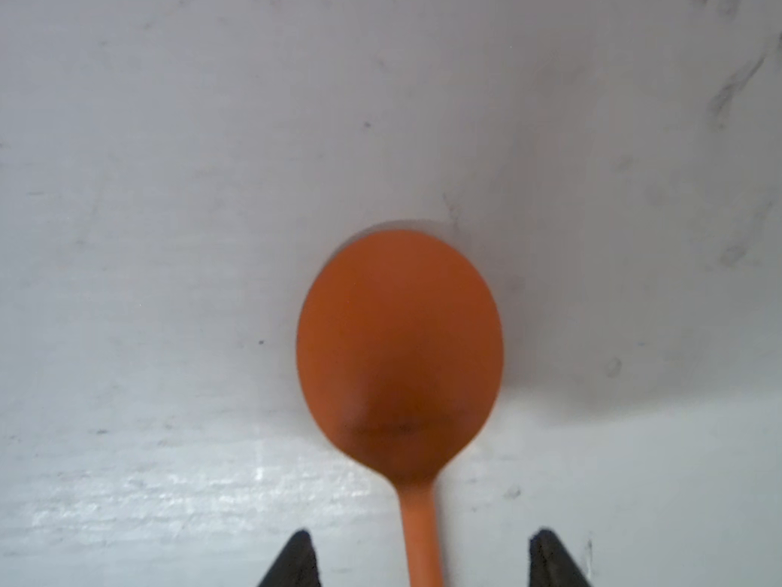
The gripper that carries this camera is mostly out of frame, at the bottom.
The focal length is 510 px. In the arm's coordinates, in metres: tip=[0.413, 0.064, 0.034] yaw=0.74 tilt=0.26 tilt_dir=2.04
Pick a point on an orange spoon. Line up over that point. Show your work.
Orange spoon: pixel (398, 329)
Going straight down, the gripper lands at: (411, 501)
Error right in the image ≈ -0.002 m
Error up in the image ≈ 0.039 m
Image right, in the arm's axes = (cos(yaw), sin(yaw)) = (cos(0.74), sin(0.74)) = (0.738, 0.674)
Image up, in the arm's axes = (-sin(yaw), cos(yaw)) = (-0.674, 0.738)
Move = error right * image right + error up * image up = -0.002 * (0.738, 0.674) + 0.039 * (-0.674, 0.738) = (-0.028, 0.027) m
Goal = tip + move = (0.413, 0.064) + (-0.028, 0.027) = (0.385, 0.091) m
Length of the move = sqrt((-0.028)^2 + 0.027^2) = 0.039 m
Lined up before moving (within 0.02 m)? 0.039 >= 0.02, so no
